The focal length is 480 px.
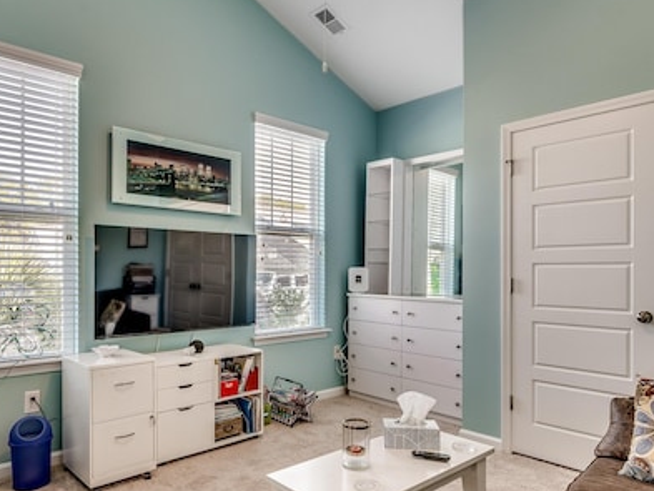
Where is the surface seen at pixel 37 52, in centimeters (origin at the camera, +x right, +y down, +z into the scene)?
(-170, -113, 275)

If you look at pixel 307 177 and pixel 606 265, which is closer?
pixel 606 265

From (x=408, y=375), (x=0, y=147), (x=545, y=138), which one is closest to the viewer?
(x=0, y=147)

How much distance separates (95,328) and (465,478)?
226 centimetres

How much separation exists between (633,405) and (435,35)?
2966 millimetres

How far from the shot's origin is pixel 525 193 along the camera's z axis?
3193mm

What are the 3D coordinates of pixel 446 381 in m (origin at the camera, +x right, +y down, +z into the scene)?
(0.93, 1.08, 3.82)

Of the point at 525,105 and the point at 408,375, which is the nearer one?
the point at 525,105

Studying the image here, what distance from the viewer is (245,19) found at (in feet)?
12.8

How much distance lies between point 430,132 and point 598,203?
1938 millimetres

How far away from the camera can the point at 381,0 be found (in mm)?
3644

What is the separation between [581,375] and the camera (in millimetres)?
2931

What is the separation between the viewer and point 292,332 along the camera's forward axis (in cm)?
414

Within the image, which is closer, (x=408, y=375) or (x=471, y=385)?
(x=471, y=385)

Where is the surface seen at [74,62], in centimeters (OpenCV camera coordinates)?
(-156, -112, 290)

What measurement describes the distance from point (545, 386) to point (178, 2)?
142 inches

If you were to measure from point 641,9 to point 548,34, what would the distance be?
472 mm

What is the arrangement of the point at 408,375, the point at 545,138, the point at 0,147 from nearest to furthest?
the point at 0,147
the point at 545,138
the point at 408,375

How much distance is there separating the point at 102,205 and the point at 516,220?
8.81ft

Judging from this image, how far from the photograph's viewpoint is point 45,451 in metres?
2.45

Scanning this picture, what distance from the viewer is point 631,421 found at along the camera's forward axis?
1982mm

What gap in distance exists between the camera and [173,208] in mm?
3387

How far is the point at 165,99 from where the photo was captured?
3.37m
